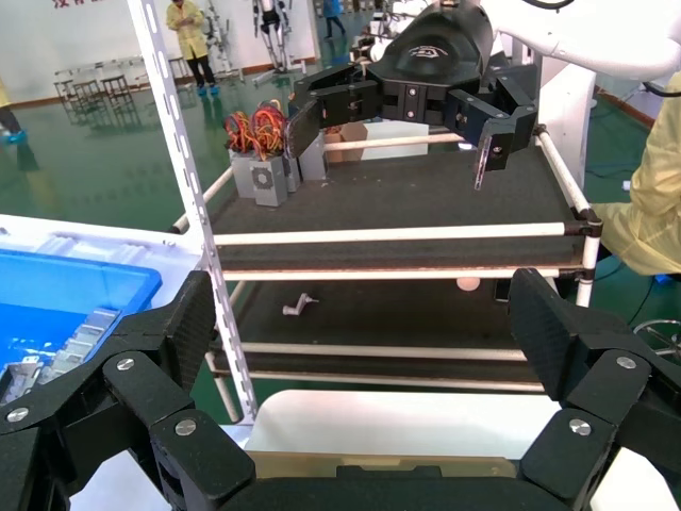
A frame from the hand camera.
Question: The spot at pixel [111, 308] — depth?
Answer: About 21 in

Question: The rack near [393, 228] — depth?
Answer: About 49 in

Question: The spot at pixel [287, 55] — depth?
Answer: About 229 in

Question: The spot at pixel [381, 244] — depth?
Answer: About 46 in

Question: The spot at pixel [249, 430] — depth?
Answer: About 30 in

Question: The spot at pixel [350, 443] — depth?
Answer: About 28 in

